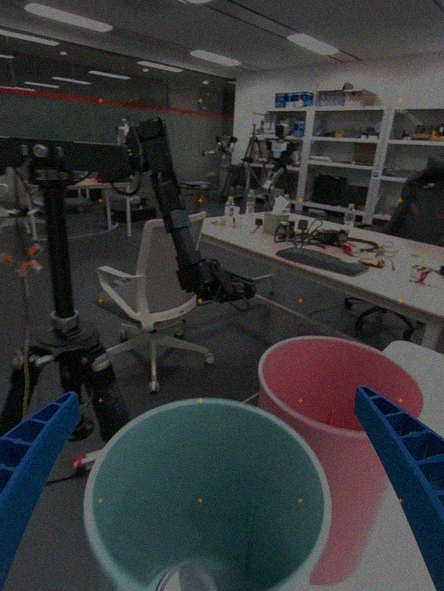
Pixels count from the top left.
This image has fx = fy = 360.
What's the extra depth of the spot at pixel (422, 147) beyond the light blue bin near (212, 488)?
around 18.9 feet
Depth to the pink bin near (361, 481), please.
around 1.0 feet
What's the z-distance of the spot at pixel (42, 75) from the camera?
around 20.3 feet
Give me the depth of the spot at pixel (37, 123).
around 20.7 feet
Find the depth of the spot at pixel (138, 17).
around 16.9 feet
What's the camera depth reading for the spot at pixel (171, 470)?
around 1.0 feet
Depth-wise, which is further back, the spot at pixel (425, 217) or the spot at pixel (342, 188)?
the spot at pixel (342, 188)
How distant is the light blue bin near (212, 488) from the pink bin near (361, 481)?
around 0.4 feet
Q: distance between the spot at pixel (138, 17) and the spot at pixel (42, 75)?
around 7.0 feet
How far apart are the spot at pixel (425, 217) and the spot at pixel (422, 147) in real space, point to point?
around 14.5 feet
